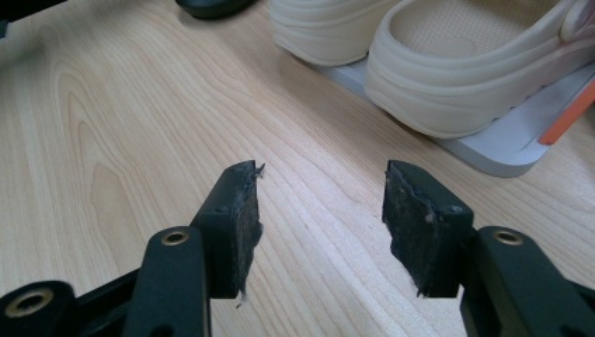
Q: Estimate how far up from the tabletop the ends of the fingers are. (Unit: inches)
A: approximately 2.8in
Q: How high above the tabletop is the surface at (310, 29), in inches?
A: approximately 1.8in
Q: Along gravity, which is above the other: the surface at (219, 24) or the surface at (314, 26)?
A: the surface at (314, 26)
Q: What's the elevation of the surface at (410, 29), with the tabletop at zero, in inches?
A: approximately 1.9in
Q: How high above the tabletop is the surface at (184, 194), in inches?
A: approximately 0.0in
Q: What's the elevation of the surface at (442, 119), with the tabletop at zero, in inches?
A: approximately 1.3in
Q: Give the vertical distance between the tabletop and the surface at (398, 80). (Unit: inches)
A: approximately 2.0in
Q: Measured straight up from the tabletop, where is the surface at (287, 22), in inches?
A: approximately 1.9in
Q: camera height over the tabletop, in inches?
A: approximately 6.6in
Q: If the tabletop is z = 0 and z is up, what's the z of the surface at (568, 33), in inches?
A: approximately 2.3in
